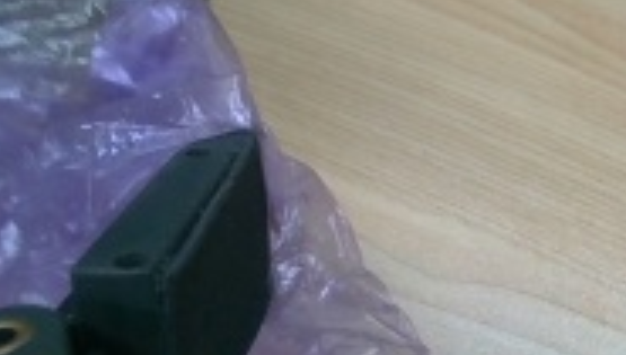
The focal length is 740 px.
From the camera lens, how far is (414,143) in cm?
20.4

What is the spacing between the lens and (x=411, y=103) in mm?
214

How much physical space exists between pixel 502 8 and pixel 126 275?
0.651 ft

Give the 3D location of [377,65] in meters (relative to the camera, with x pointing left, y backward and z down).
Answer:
(-0.020, -0.224, -0.034)

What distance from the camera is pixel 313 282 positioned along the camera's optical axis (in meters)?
0.17

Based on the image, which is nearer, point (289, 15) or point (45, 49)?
point (45, 49)

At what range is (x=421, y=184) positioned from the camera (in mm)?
196

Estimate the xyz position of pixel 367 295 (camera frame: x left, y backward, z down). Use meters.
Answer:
(-0.013, -0.176, 0.028)

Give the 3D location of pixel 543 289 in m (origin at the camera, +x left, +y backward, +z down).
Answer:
(-0.056, -0.175, 0.027)

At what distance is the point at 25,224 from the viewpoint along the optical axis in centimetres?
18.5

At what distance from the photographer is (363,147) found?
205 millimetres

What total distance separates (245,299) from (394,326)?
8.6cm

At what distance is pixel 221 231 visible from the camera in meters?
0.08

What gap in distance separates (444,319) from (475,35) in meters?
0.10

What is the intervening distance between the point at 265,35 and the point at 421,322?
0.11m

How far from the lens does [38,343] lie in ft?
0.22

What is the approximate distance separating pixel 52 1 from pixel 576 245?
147 mm

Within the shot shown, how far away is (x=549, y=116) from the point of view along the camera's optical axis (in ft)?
0.68

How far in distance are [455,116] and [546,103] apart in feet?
0.09
